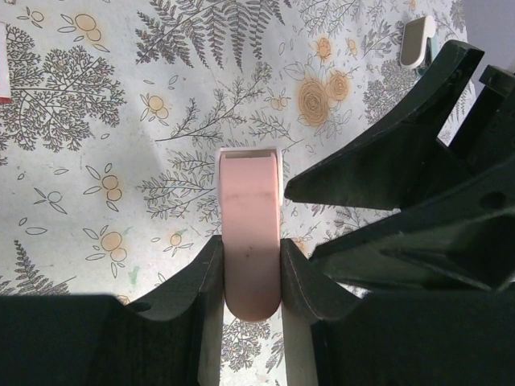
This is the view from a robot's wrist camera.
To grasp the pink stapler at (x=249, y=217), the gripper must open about 21 millimetres.
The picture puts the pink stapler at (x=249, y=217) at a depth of 130 millimetres.
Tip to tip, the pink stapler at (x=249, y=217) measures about 66 millimetres.
